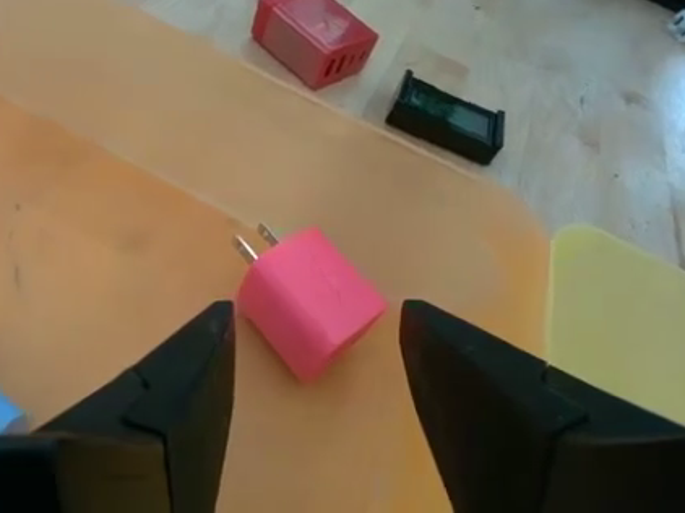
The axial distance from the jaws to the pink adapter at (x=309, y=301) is 5.5 cm.
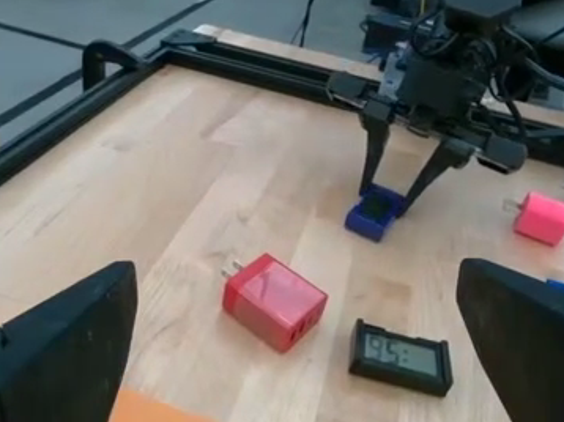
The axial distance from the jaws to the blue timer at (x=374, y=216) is 30.7 cm.
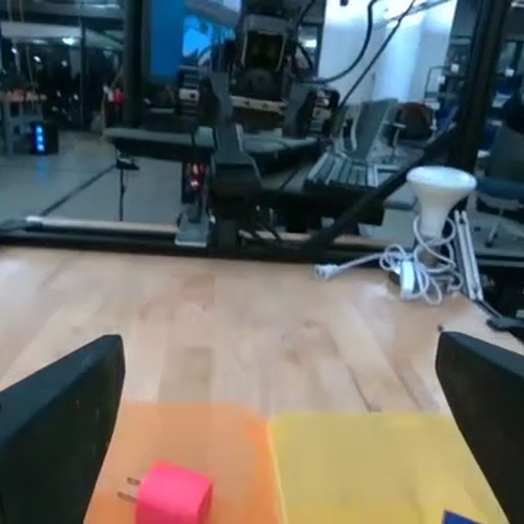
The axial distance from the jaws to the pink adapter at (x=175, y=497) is 11.5 cm.
